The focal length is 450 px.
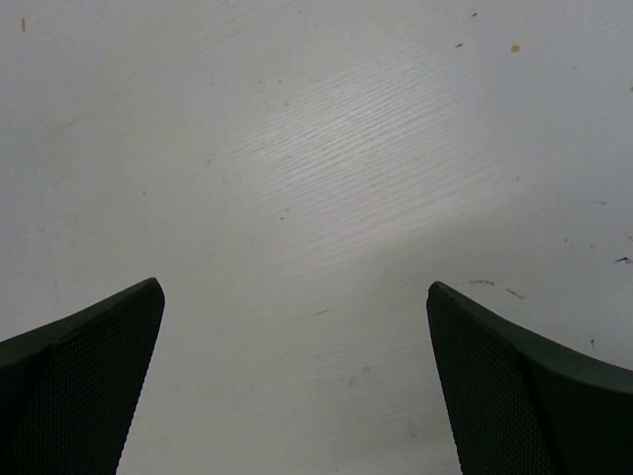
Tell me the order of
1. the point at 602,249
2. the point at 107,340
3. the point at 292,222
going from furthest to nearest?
the point at 292,222 > the point at 602,249 > the point at 107,340

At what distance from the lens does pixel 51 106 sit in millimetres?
399

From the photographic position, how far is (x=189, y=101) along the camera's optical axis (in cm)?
36.0

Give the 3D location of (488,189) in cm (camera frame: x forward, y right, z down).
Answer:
(29.8, 11.5, -3.2)

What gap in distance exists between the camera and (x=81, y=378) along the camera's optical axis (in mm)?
98

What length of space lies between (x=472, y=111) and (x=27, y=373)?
11.52 inches

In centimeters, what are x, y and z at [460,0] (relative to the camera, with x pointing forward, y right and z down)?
(30.2, 9.8, -16.1)

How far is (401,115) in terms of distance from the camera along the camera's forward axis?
1.028ft

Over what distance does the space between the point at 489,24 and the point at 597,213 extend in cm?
14.2

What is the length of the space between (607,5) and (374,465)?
345 millimetres

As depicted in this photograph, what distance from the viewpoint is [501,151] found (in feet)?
0.97

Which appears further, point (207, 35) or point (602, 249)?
point (207, 35)

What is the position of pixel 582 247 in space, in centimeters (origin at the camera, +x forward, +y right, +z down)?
(28.3, 17.0, 0.6)

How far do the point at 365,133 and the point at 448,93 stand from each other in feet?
0.20

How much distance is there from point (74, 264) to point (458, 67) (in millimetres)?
355

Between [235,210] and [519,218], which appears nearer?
[519,218]

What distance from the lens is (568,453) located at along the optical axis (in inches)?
2.62

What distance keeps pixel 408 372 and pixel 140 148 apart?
11.02 inches

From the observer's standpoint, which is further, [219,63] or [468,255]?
[219,63]

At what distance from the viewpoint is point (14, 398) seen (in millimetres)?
76

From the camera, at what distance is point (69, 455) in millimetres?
94

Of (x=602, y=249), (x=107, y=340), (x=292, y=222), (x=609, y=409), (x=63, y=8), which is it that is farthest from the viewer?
(x=63, y=8)

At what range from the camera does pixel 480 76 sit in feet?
0.98
